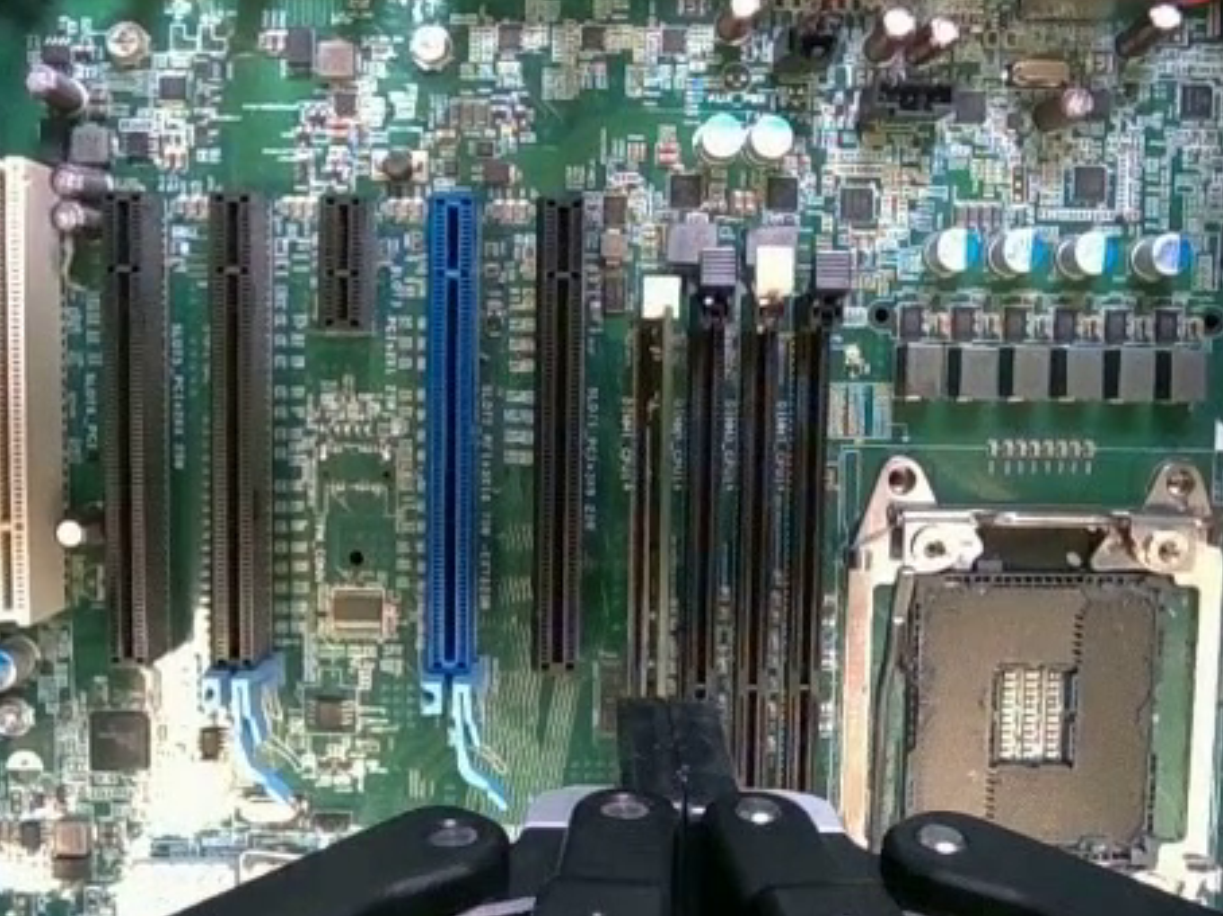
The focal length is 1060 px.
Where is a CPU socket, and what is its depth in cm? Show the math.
Pixel: (1043, 709)
Endpoints: (842, 673), (1222, 680)
Size in pixels = sqrt((1222 - 842)^2 + (680 - 673)^2) = 380 px
Actual size ≈ 7.9 cm
Distance = focal length * actual size / size in pixels = 1060 * 7.9 / 380 = 22.0 cm
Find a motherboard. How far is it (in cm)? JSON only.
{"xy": [370, 103], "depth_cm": 20.7}
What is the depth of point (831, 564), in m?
0.213
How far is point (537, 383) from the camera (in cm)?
20.6
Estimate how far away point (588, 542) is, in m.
0.213
